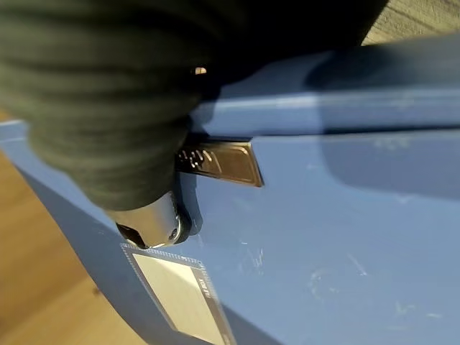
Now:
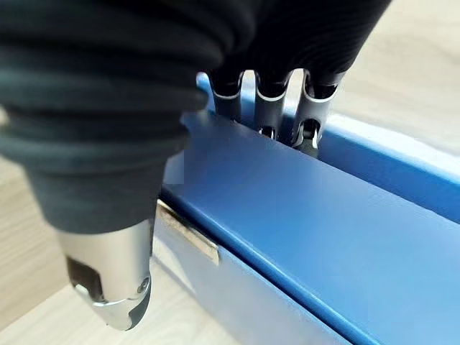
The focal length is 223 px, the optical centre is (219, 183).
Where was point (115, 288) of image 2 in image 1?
moved
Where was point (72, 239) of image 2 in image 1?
moved
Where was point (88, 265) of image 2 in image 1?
moved
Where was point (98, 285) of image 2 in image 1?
on the gripper
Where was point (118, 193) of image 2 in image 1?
on the gripper
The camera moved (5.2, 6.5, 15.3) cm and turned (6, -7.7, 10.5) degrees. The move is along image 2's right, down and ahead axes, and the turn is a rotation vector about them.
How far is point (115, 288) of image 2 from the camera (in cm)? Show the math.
Match in image 1: it moved, so can't triangulate
Estimated depth ≈ 7.3 cm
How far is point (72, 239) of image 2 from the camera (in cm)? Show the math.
Match in image 1: it moved, so can't triangulate
Estimated depth ≈ 6.1 cm
